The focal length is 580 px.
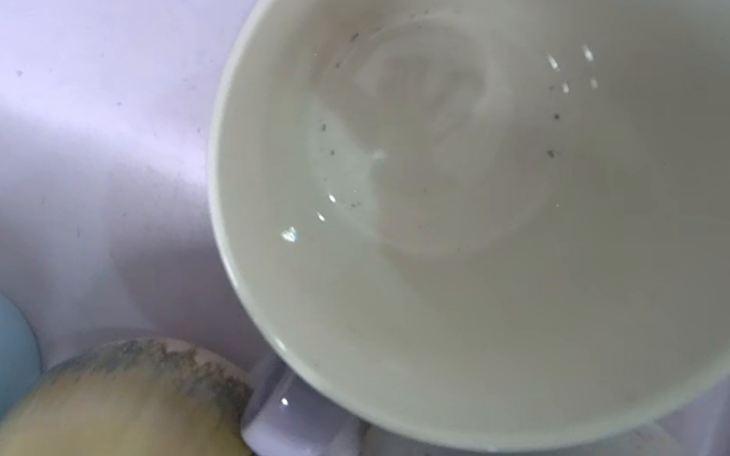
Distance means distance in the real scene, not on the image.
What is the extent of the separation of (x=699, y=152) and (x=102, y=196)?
0.525 ft

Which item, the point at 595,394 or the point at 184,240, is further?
the point at 184,240

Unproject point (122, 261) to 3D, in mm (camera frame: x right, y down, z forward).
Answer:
(-85, 12, 195)

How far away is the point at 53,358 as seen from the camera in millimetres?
204

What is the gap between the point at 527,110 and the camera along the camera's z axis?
0.18 m

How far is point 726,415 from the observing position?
0.20m

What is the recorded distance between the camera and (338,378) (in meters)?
0.11

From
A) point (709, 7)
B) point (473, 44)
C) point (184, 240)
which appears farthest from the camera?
point (184, 240)

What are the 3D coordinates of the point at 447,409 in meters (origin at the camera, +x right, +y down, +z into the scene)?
(0.012, 0.029, 0.115)

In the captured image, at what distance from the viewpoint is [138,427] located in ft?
0.41

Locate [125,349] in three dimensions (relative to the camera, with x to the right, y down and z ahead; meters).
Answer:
(-0.065, 0.032, 0.153)

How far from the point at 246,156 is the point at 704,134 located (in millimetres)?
75

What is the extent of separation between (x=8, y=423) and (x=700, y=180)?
0.15m

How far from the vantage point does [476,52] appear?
0.568ft

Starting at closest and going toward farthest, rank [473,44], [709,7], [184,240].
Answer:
[709,7] → [473,44] → [184,240]

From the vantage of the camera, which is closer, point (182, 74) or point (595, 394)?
point (595, 394)

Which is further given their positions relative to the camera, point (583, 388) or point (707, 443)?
point (707, 443)

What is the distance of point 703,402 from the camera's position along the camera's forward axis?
0.20m

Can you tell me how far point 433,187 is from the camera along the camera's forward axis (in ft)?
0.60

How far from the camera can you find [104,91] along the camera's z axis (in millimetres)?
183

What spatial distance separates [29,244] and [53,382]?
76 mm

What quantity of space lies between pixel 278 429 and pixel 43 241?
0.404ft
